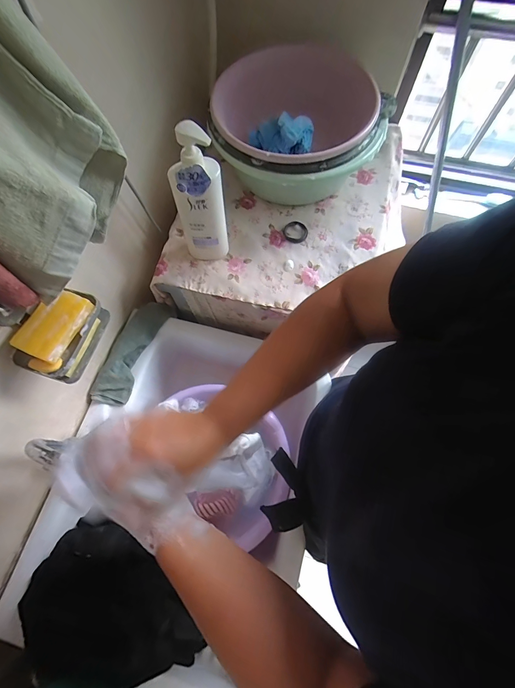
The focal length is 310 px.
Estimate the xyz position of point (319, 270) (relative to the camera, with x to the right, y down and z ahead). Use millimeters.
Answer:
(134, -161, 676)

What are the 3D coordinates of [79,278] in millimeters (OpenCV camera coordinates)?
(-360, -131, 628)

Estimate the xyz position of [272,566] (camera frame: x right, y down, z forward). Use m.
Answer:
(0.028, 0.412, 0.575)

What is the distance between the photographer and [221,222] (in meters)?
0.607

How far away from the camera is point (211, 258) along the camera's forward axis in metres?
0.680

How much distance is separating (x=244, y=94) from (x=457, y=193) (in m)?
0.774

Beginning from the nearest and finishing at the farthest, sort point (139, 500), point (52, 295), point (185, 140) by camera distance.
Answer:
point (139, 500) < point (52, 295) < point (185, 140)

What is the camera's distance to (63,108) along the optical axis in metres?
0.308

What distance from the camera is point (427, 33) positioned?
0.724 m

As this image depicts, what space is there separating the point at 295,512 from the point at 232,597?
10.9 centimetres

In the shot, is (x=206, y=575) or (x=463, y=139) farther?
(x=463, y=139)

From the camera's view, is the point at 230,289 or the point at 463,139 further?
the point at 463,139

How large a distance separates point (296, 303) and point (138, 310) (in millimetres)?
383

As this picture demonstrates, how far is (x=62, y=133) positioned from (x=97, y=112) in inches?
1.70

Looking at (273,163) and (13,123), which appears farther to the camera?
(273,163)

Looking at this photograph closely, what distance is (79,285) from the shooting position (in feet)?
2.070

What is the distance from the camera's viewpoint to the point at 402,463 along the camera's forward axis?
29.5 cm

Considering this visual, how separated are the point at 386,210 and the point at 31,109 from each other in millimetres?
700

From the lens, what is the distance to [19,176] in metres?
0.293

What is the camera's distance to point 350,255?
68.6 centimetres

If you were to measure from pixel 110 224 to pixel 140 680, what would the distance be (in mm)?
790

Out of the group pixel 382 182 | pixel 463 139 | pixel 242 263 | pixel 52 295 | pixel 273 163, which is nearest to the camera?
pixel 52 295

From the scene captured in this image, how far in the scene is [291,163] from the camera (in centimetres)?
59.8
